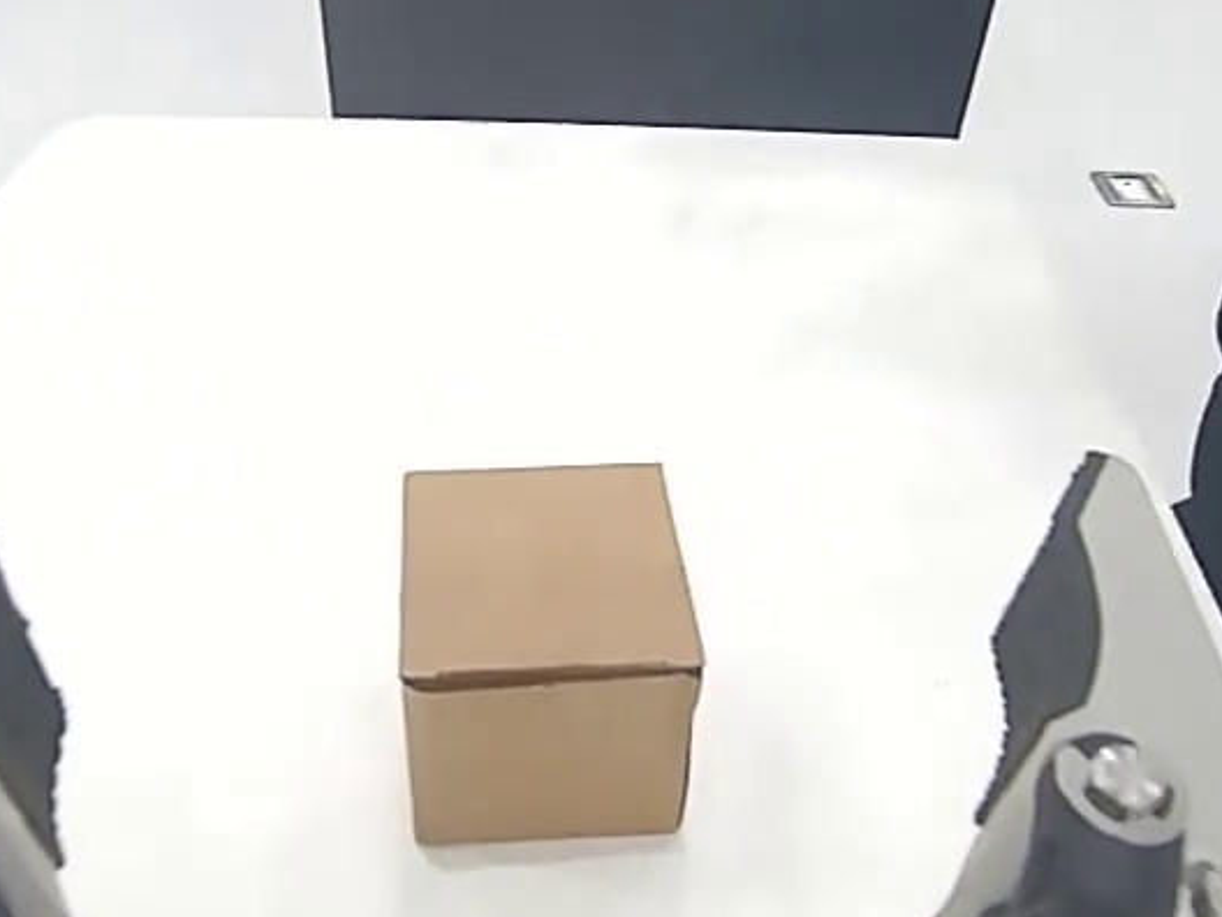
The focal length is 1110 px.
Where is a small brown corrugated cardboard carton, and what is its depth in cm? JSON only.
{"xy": [551, 640], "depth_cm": 29.4}
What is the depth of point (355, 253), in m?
0.602
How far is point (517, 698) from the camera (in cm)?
29.2
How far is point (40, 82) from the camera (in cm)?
249.0
